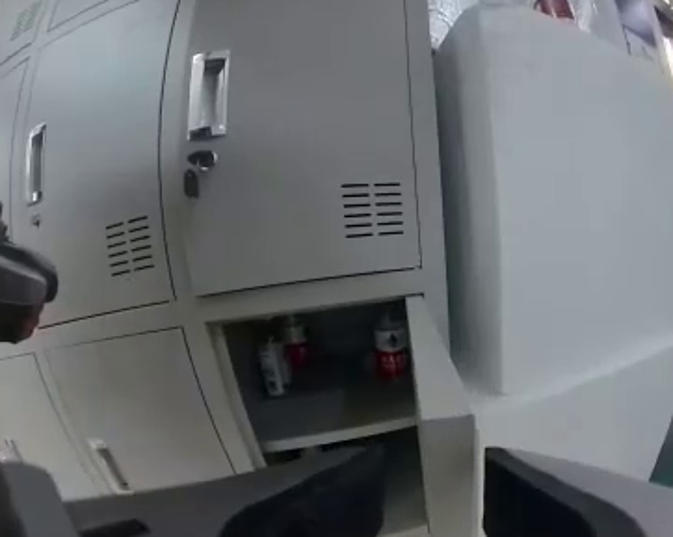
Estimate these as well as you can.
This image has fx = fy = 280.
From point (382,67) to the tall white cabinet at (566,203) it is 27.3 centimeters.
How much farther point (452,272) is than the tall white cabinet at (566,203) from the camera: 11.8 centimeters.
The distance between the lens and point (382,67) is 30.9 centimeters.
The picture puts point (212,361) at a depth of 33.9 centimeters.
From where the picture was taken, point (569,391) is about 25.7 centimeters away.
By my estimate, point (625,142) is 24.8 centimeters from the camera.
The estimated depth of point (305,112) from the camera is 31.1 centimeters.
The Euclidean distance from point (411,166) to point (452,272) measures 15.9 centimeters.
